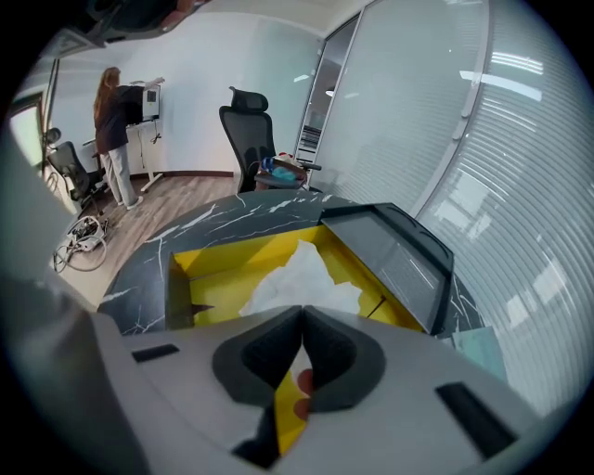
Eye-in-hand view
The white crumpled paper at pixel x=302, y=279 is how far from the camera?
Depth: 12.9 cm.
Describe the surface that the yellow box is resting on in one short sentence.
It is resting on a dark tabletop with white marble-like veins.
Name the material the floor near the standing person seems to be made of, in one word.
Wood
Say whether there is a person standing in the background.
Yes, there is one.
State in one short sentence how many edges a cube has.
A cube has twelve edges.
